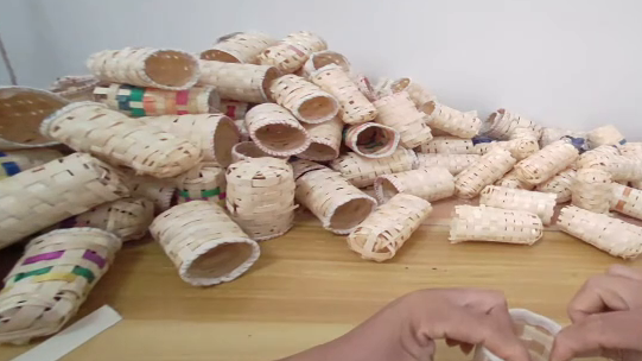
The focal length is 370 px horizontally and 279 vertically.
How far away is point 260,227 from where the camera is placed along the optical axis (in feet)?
1.602

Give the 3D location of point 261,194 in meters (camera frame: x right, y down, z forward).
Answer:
(-0.053, 0.016, 0.455)

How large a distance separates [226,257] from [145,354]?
11.3cm

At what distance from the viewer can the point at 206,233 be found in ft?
1.409

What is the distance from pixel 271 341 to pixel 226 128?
1.062 ft

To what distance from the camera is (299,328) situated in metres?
0.377

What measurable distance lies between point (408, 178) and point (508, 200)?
0.147 meters

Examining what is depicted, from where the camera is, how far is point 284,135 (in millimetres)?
577

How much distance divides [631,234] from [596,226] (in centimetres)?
4.3

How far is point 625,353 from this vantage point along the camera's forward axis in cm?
17.3

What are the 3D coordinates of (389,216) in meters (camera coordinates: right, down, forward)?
(0.077, 0.055, 0.447)

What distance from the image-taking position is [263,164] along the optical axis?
463 mm

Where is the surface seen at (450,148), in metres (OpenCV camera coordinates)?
(0.219, -0.071, 0.640)

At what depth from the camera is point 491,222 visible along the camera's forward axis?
430 millimetres

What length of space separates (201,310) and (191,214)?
0.381ft

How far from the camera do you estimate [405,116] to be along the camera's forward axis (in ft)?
1.858

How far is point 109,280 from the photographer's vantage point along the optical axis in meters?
0.471
